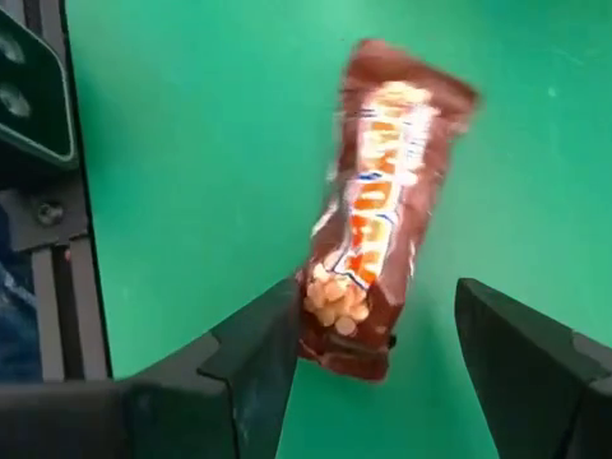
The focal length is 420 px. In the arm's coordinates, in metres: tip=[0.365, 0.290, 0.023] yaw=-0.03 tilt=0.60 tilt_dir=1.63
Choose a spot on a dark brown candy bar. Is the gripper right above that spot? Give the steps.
Dark brown candy bar: at (408, 106)
Where the gripper would land: (384, 297)
Offset right in the image ≈ 0.007 m
Offset up in the image ≈ 0.053 m
Image right, in the arm's axes = (cos(yaw), sin(yaw)) = (cos(-0.03), sin(-0.03)) = (1.000, -0.030)
Image up, in the arm's axes = (-sin(yaw), cos(yaw)) = (0.030, 1.000)
Move = offset right × image right + offset up × image up = 0.007 × (1.000, -0.030) + 0.053 × (0.030, 1.000) = (0.009, 0.053) m
Target = tip + move = (0.365, 0.290) + (0.009, 0.053) = (0.374, 0.343) m
Length of the move = √(0.009² + 0.053²) = 0.054 m
Lined up (within 0.02 m)? 0.054 ≥ 0.02, so no
